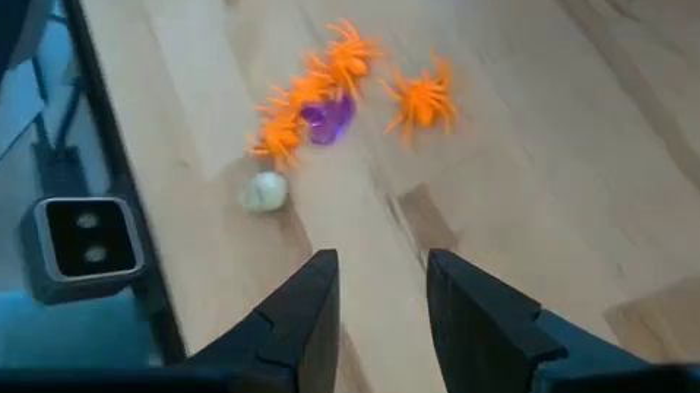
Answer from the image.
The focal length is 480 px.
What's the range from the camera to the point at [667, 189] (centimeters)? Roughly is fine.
About 14 centimeters from the camera.
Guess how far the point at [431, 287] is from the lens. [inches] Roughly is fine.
The point at [431, 287] sits about 4 inches away.
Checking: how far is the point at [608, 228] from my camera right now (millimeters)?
I'd say 144 millimeters.
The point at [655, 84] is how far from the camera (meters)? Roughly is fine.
Approximately 0.14 meters.
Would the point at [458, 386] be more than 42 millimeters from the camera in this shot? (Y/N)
Y
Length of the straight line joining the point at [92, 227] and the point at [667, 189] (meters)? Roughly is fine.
About 0.24 meters apart.
